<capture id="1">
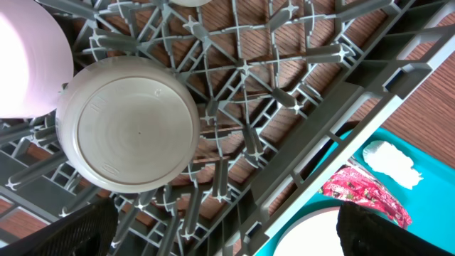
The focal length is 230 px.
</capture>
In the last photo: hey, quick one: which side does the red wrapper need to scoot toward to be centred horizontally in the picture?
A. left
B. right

A.

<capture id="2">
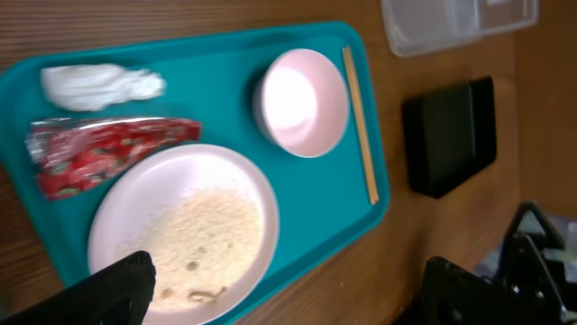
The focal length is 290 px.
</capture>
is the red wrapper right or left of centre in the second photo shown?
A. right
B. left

B.

